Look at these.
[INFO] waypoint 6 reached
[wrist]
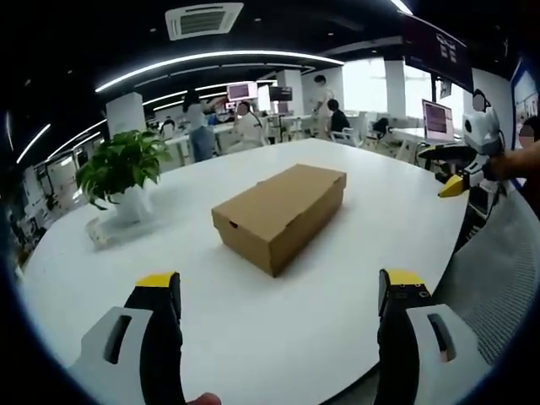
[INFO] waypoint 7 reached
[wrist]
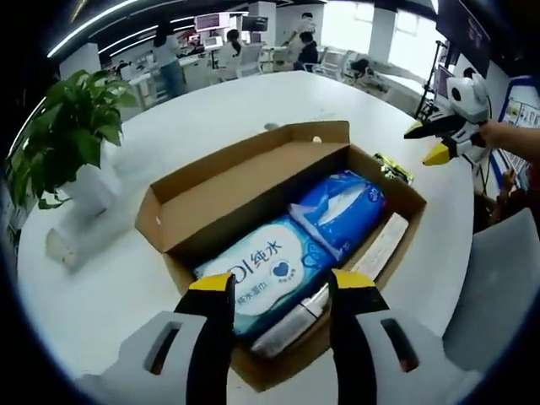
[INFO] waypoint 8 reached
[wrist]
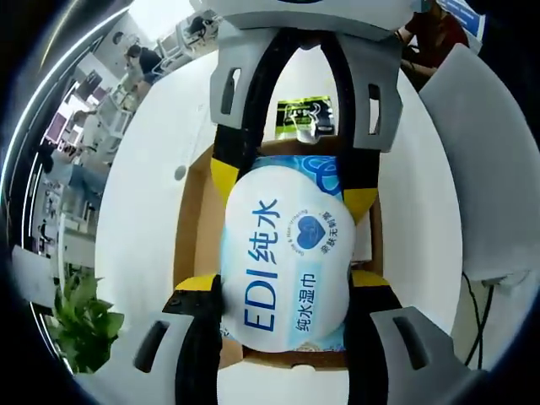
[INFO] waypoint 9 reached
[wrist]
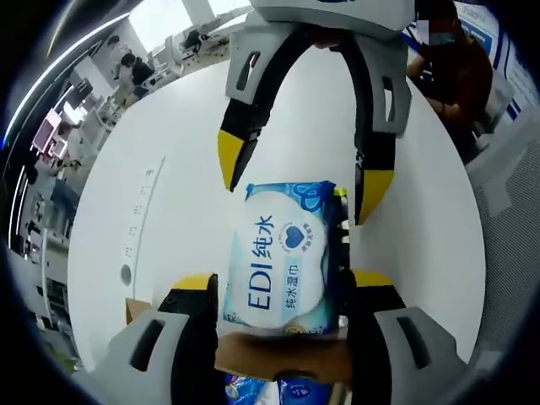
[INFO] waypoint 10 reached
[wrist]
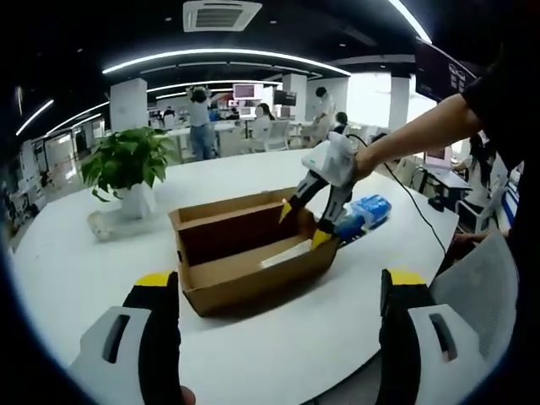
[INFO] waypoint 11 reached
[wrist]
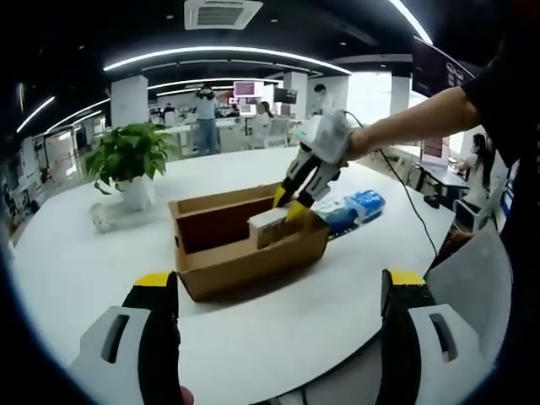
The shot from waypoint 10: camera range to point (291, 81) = 568.3 cm
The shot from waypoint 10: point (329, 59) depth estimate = 422.3 cm
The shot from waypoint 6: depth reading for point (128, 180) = 40.2 cm
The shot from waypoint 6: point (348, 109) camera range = 506.9 cm
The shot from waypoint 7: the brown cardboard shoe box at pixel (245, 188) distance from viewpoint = 21.6 cm
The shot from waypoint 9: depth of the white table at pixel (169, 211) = 24.7 cm
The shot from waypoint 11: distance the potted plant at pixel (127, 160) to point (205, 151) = 254.6 cm
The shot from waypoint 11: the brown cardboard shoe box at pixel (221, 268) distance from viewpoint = 25.2 cm
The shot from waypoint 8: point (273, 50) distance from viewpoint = 6.9 cm
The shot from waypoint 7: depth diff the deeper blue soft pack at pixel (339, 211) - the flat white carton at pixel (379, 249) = 4.1 cm
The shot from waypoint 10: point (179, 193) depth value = 65.2 cm
